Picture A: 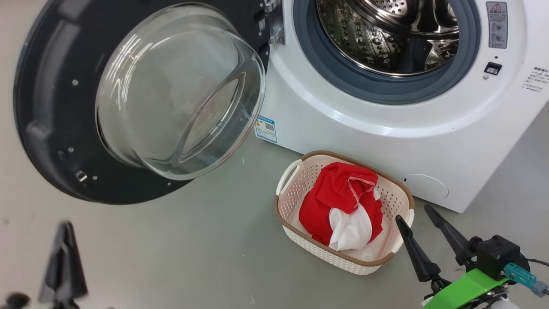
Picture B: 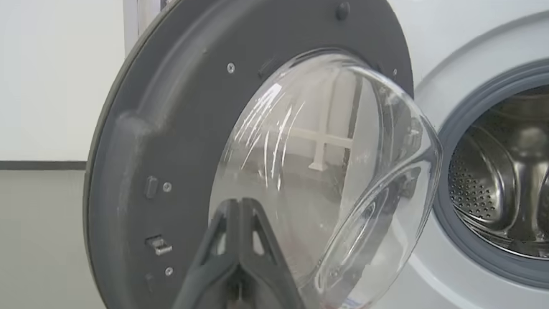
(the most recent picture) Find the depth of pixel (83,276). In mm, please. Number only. 846
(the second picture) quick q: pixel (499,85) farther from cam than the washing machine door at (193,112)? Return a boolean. true
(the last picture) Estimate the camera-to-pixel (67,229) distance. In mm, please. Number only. 1031
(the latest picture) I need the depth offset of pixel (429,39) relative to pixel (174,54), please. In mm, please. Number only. 396
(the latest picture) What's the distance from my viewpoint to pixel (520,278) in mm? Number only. 576
